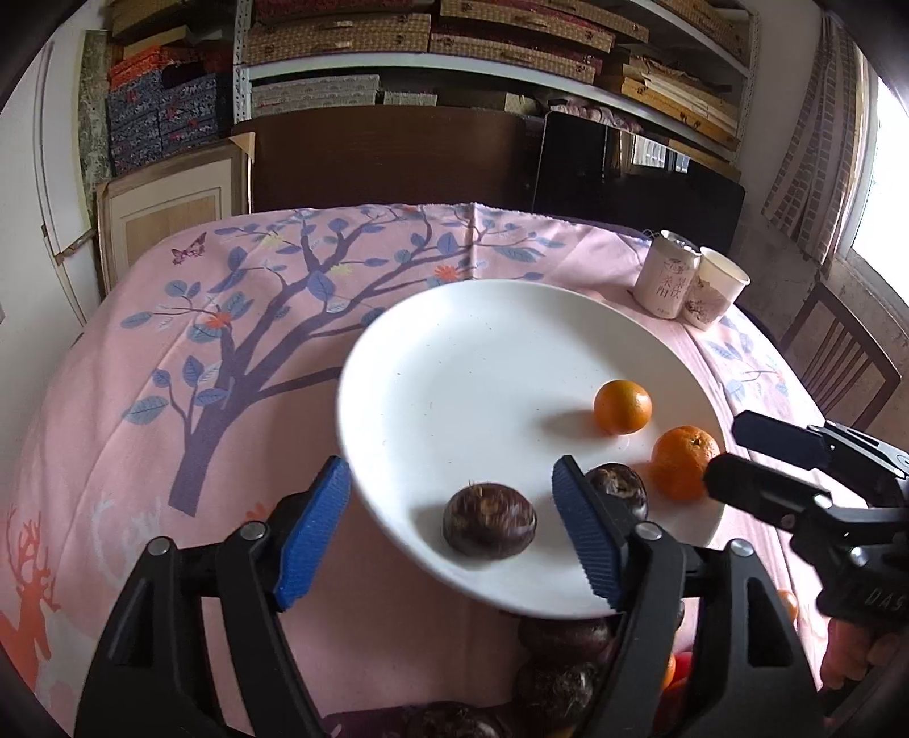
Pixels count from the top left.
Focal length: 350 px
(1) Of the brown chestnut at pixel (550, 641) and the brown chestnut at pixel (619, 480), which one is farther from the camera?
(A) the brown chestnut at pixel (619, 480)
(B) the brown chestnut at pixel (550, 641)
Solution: A
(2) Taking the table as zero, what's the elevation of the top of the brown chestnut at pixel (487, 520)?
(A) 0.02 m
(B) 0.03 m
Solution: B
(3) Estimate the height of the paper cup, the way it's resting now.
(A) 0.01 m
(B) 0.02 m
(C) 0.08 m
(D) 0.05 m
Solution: C
